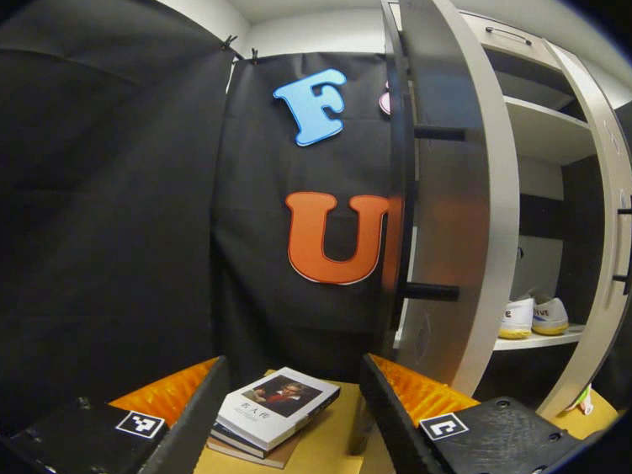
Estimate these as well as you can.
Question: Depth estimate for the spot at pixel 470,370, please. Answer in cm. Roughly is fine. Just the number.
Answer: 12

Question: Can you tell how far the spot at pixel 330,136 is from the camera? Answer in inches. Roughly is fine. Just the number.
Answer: 40

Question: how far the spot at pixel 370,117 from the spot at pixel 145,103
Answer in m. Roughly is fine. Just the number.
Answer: 0.85

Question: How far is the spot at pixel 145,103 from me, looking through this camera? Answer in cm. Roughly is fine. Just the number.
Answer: 62

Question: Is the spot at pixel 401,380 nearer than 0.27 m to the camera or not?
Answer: yep

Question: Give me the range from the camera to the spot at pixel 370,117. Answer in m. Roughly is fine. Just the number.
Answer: 1.00

